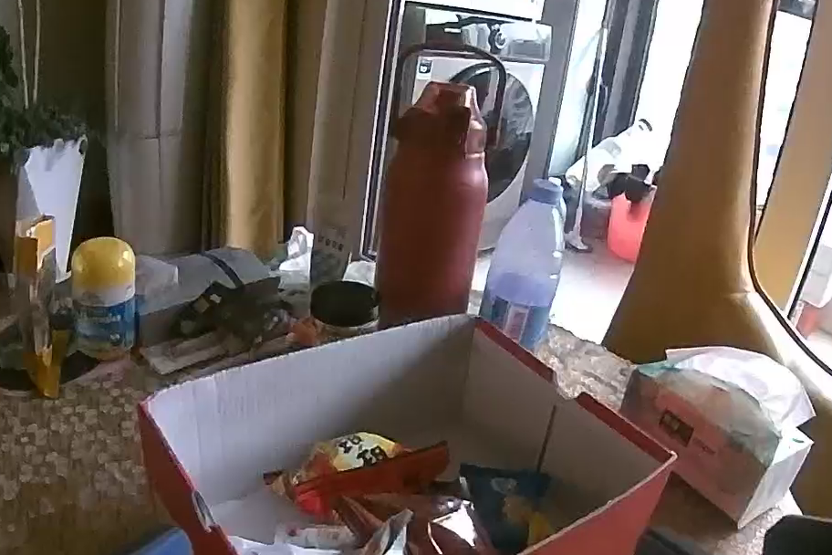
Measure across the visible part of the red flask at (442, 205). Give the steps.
True size ≈ 9.5 cm
Edges: (383, 200), (483, 210)
Apparent size = √((483 - 383)² + (210 - 200)²) = 100 px
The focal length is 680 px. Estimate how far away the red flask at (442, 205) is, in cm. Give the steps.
Depth = focal length · true size / apparent size = 680 · 9.5 / 100 = 64.6 cm
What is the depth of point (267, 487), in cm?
48.7
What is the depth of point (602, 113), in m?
2.587
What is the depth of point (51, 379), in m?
0.549
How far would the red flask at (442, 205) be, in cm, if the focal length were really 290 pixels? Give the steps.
Depth = focal length · true size / apparent size = 290 · 9.5 / 100 = 27.6 cm
